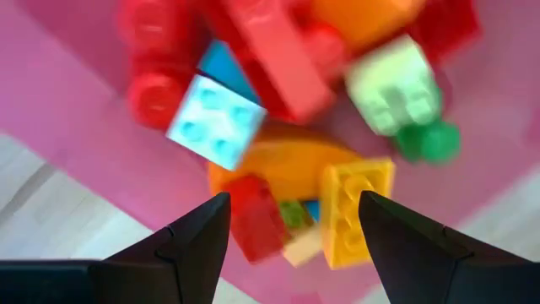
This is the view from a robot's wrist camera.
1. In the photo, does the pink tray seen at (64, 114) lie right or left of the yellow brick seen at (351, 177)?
left
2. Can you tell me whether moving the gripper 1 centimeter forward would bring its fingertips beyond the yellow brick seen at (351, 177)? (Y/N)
N
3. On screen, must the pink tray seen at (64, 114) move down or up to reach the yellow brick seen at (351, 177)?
down
